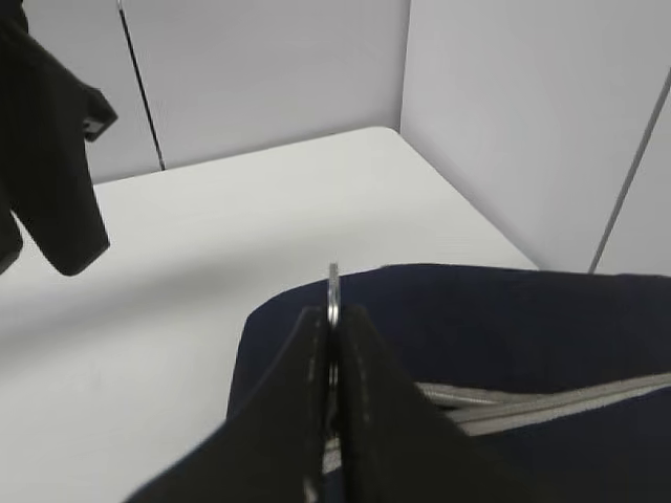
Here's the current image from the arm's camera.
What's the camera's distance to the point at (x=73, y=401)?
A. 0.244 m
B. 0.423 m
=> B. 0.423 m
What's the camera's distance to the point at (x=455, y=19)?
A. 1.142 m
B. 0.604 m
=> B. 0.604 m
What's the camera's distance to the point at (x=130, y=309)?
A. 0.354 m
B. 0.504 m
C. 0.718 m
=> B. 0.504 m
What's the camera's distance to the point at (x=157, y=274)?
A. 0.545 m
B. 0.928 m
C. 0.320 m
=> A. 0.545 m
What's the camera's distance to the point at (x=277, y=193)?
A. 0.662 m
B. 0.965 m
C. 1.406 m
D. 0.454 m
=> A. 0.662 m
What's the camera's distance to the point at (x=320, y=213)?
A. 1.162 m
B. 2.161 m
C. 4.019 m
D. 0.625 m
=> D. 0.625 m
